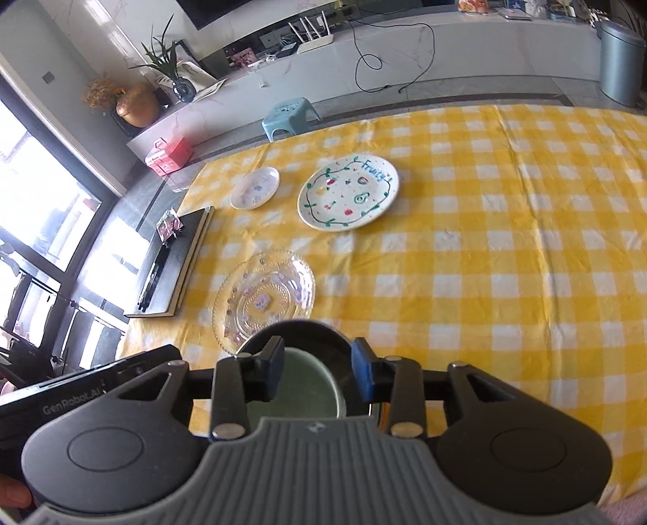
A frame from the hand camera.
The black notebook @ (x=174, y=265) has a depth from the camera of 46 centimeters.
The small white dish @ (x=254, y=188) has a depth from the camera of 51 centimeters.
The point at (x=528, y=320) has a depth from the camera of 24 centimeters.
The point at (x=72, y=240) has a depth from the camera of 190 centimeters.
The point at (x=307, y=341) has a depth from the camera of 20 centimeters.
The point at (x=557, y=338) has a depth from the camera of 22 centimeters.
